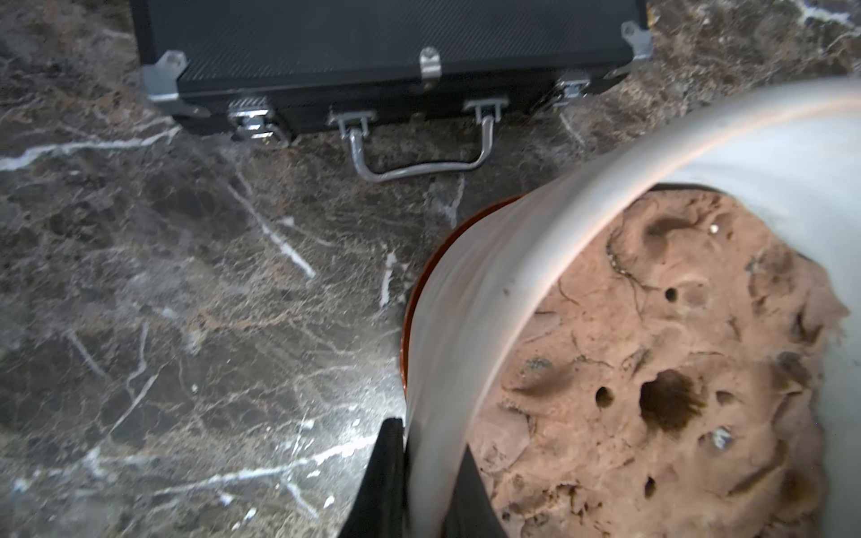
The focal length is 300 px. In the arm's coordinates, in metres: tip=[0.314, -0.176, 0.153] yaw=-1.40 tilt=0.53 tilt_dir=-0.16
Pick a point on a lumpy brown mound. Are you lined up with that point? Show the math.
Lumpy brown mound: pixel (652, 373)
Where the gripper would land: (389, 336)
Gap right in the picture ≈ 0.087 m
Gap up in the picture ≈ 0.011 m (measured parallel to the ground, though from here the point appears below the landing spot)
Picture right, in the arm's axes = (cos(yaw), sin(yaw)) = (cos(-1.40), sin(-1.40)) = (0.170, -0.985)
Picture up, in the arm's axes = (-sin(yaw), cos(yaw)) = (0.985, 0.170)
Move = gap right × picture right + gap up × picture up = 0.087 × (0.170, -0.985) + 0.011 × (0.985, 0.170) = (0.026, -0.084) m
Target = tip + move = (0.314, -0.176) + (0.026, -0.084) = (0.340, -0.260) m
Distance to move = √(0.026² + (-0.084)²) = 0.088 m
Lined up (within 0.02 m)? 0.088 ≥ 0.02, so no
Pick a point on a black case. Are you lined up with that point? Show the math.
Black case: pixel (373, 42)
Where the gripper would land: (389, 336)
Gap right in the picture ≈ -0.014 m
Gap up in the picture ≈ 0.168 m
Picture right, in the arm's axes = (cos(yaw), sin(yaw)) = (cos(-1.40), sin(-1.40)) = (0.170, -0.985)
Picture up, in the arm's axes = (-sin(yaw), cos(yaw)) = (0.985, 0.170)
Move = gap right × picture right + gap up × picture up = -0.014 × (0.170, -0.985) + 0.168 × (0.985, 0.170) = (0.163, 0.042) m
Target = tip + move = (0.314, -0.176) + (0.163, 0.042) = (0.477, -0.134) m
Distance to move = √(0.163² + 0.042²) = 0.168 m
Lined up (within 0.02 m)? 0.168 ≥ 0.02, so no
